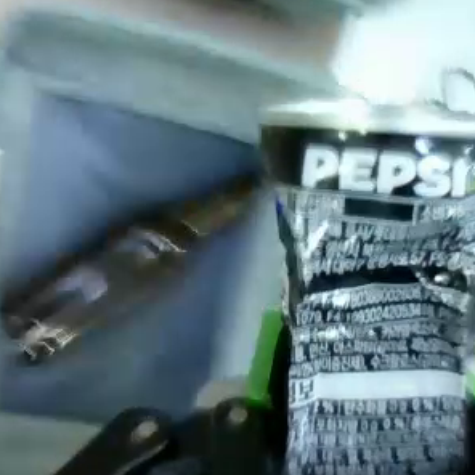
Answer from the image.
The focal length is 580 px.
Teleop here, how wide is the brown bottle so I can set the jaws? [cm] Write numbers in words. Four centimetres
distance camera the brown bottle
[cm] Write numbers in words. Thirty-two centimetres
